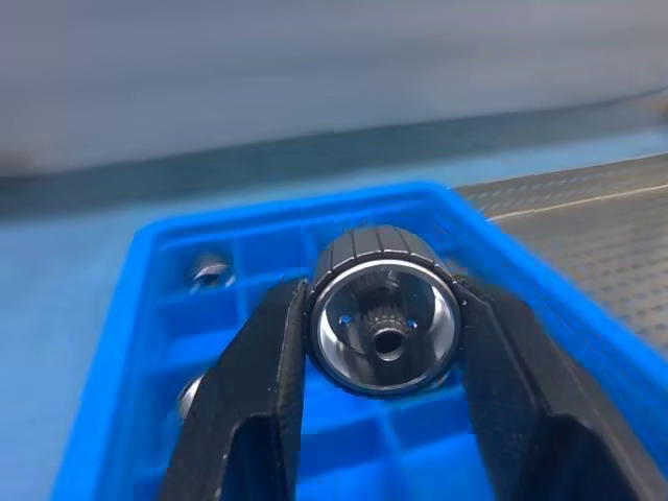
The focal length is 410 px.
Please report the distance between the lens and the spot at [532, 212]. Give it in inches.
16.2in
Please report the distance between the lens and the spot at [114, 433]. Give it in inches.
6.1in
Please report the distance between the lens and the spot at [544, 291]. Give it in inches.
8.9in
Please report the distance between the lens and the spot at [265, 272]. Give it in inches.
12.3in
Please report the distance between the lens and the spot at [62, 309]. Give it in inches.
12.3in
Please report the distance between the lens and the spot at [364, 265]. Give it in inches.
3.6in
